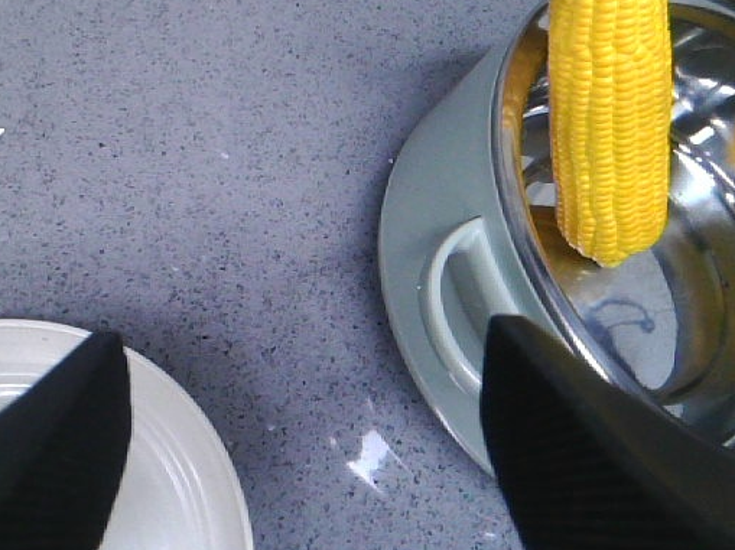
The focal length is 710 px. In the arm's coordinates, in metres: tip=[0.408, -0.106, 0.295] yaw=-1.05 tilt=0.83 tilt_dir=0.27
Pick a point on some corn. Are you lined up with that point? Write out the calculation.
Corn: at (610, 61)
Where the gripper would land if lowered vertically: (164, 451)
Offset right in the image ≈ 0.145 m
Offset up in the image ≈ 0.137 m
Image right, in the arm's axes = (cos(yaw), sin(yaw)) = (cos(-1.05), sin(-1.05)) = (0.498, -0.867)
Image up, in the arm's axes = (-sin(yaw), cos(yaw)) = (0.867, 0.498)
Move = offset right × image right + offset up × image up = 0.145 × (0.498, -0.867) + 0.137 × (0.867, 0.498) = (0.191, -0.057) m
Target = tip + move = (0.408, -0.106) + (0.191, -0.057) = (0.599, -0.163) m
Distance to move = √(0.191² + (-0.057)²) = 0.199 m
Lined up (within 0.02 m)? 0.199 ≥ 0.02, so no
